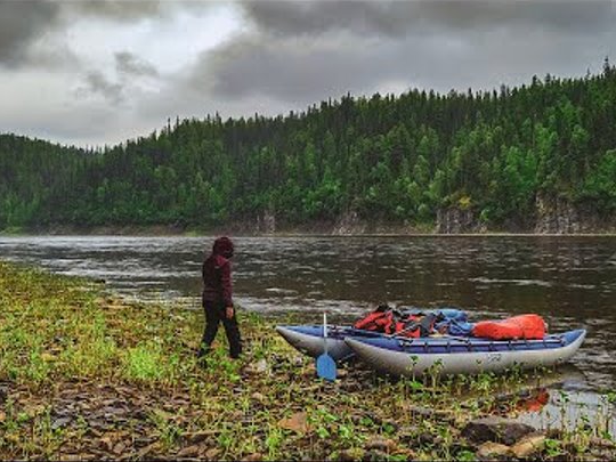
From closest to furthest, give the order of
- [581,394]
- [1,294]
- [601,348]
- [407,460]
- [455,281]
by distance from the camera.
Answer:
[407,460]
[581,394]
[601,348]
[1,294]
[455,281]

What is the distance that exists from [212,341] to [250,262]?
49.4 metres

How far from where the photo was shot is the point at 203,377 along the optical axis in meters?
15.4

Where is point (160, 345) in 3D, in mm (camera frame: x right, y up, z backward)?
(-3851, -2975, -18989)

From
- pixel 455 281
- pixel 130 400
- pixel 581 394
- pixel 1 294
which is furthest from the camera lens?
pixel 455 281

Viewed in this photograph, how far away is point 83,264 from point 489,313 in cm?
4848

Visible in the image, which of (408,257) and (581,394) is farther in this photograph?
(408,257)

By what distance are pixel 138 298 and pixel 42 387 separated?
22897 millimetres

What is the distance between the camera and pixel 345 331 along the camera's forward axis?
18.6 meters

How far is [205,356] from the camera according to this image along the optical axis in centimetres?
1703

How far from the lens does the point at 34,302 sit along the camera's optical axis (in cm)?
2834

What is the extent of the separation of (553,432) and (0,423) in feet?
28.6

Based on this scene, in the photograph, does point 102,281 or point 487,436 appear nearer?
point 487,436

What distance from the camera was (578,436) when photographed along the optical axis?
12.0 meters

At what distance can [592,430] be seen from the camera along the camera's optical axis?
506 inches

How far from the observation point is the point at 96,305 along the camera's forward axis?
29.3 m

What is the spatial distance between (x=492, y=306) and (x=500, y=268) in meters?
22.9

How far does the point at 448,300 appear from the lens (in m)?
34.9

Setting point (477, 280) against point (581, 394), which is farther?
point (477, 280)

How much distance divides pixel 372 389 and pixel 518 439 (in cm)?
498

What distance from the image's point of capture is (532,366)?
61.5 feet

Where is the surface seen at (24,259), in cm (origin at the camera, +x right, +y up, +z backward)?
(-3009, -303, -7710)

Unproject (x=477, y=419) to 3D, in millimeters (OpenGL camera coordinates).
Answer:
(2866, -3187, -12413)
